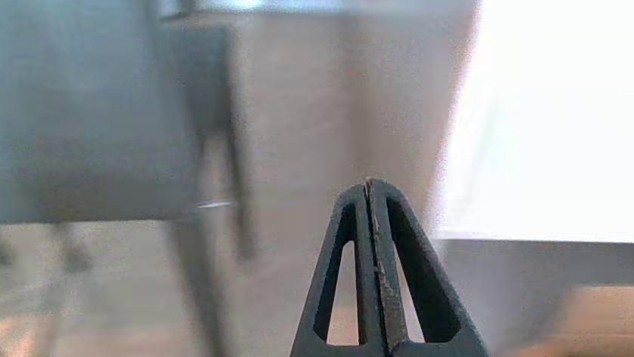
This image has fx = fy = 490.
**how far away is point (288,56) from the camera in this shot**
About 206.0 cm

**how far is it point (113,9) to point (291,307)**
About 83.4 cm

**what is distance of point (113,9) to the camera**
About 37.0 cm

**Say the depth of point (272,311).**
About 106.9 cm

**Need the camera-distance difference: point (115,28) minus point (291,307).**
About -70.7 cm

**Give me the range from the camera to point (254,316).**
About 105.8 cm

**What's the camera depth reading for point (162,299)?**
About 109.3 cm

